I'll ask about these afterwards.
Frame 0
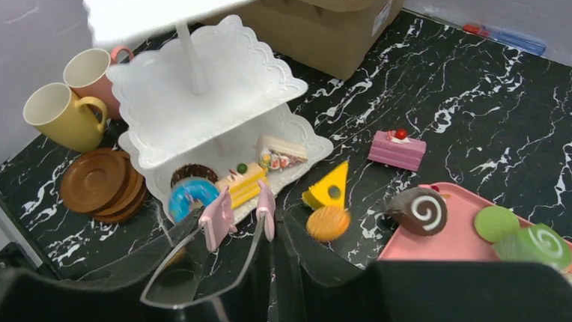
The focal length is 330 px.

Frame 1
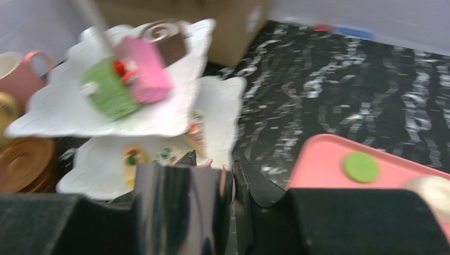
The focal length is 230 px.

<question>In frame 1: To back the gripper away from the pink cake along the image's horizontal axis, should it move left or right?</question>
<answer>right</answer>
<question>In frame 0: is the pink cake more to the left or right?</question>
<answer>right</answer>
